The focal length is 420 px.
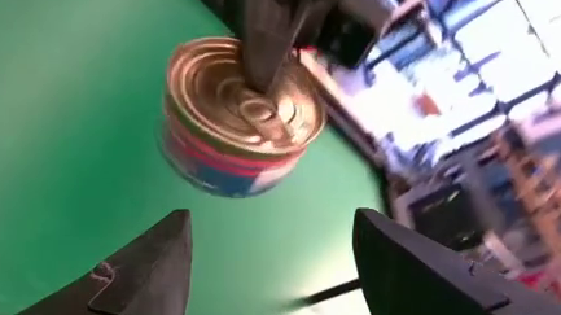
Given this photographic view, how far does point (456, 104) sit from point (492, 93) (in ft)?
1.172

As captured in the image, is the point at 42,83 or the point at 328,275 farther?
the point at 328,275

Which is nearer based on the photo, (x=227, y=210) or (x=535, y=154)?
(x=227, y=210)

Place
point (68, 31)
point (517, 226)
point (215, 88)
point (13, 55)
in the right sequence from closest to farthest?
point (215, 88) < point (13, 55) < point (68, 31) < point (517, 226)

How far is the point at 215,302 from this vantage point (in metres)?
0.334

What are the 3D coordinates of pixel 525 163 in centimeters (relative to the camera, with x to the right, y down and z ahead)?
(196.7, 5.3, 359.0)

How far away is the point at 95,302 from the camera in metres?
0.059

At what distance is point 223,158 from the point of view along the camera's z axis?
0.197 m

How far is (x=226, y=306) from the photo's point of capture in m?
0.340

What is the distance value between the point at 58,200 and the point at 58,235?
0.025m

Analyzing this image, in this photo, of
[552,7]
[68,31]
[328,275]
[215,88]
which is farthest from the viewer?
[552,7]

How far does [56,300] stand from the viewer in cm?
5.9

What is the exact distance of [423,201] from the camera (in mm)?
3596

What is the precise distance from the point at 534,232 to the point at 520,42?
2.009 meters

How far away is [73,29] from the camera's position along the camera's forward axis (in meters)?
0.355

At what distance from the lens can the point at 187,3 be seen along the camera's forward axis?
1.796 ft

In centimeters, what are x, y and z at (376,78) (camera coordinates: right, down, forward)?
(95.1, -79.5, 436.6)

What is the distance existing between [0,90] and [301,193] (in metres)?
0.352

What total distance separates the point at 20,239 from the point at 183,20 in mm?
360

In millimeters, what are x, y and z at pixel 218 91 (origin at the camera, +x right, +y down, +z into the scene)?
(-31, -32, 206)

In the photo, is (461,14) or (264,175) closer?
(264,175)

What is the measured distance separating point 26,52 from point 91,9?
4.10 inches

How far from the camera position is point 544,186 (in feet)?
11.399
